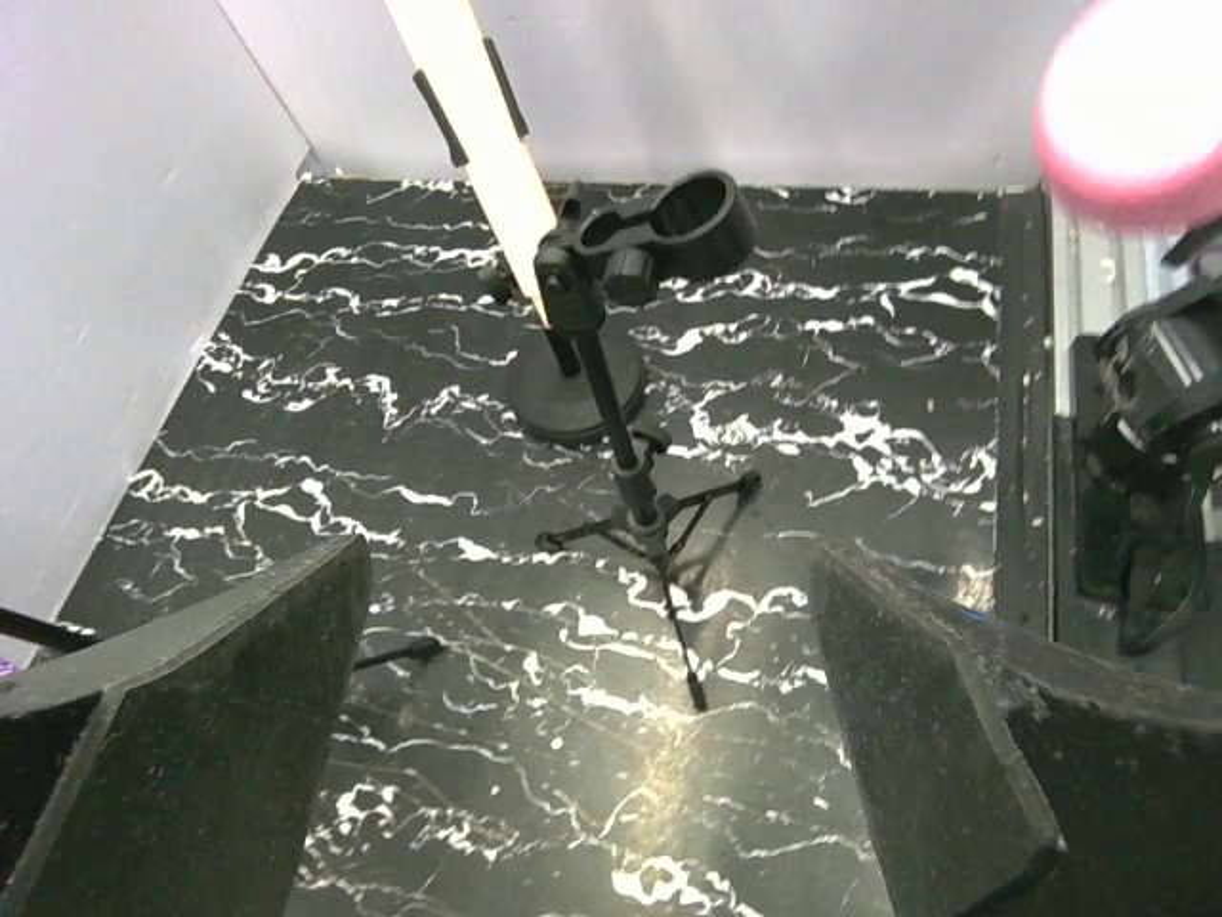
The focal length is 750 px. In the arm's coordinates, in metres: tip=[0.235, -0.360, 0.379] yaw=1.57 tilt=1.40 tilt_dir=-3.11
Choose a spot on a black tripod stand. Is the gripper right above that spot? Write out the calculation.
Black tripod stand: at (694, 234)
Spot straight below the gripper: (709, 785)
Gap right in the picture ~ 0.026 m
Gap up in the picture ~ 0.112 m
Picture right, in the arm's axes = (cos(yaw), sin(yaw)) = (cos(1.57), sin(1.57)) = (0.001, 1.000)
Picture up, in the arm's axes = (-sin(yaw), cos(yaw)) = (-1.000, 0.001)
Move = gap right * picture right + gap up * picture up = 0.026 * (0.001, 1.000) + 0.112 * (-1.000, 0.001) = (-0.112, 0.026) m
New position = tip + move = (0.235, -0.360) + (-0.112, 0.026) = (0.123, -0.334) m
Distance to move = sqrt((-0.112)**2 + 0.026**2) = 0.115 m
Lined up (within 0.02 m)? 0.115 >= 0.02, so no
